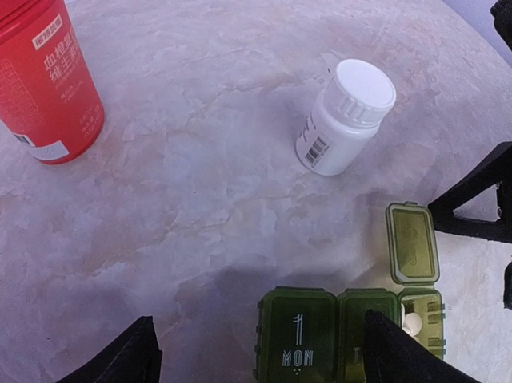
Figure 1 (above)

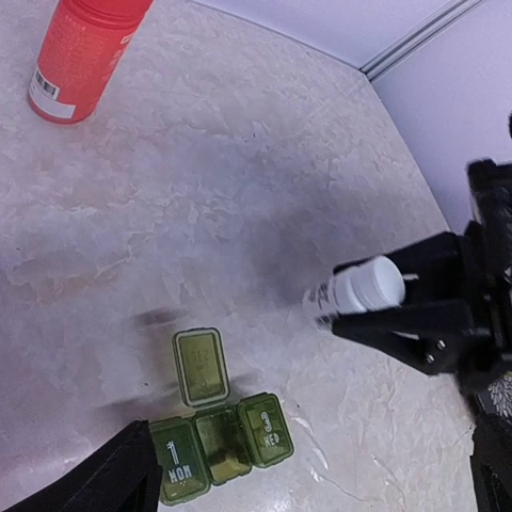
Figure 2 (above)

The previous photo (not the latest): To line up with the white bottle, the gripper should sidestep right.
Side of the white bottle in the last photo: right.
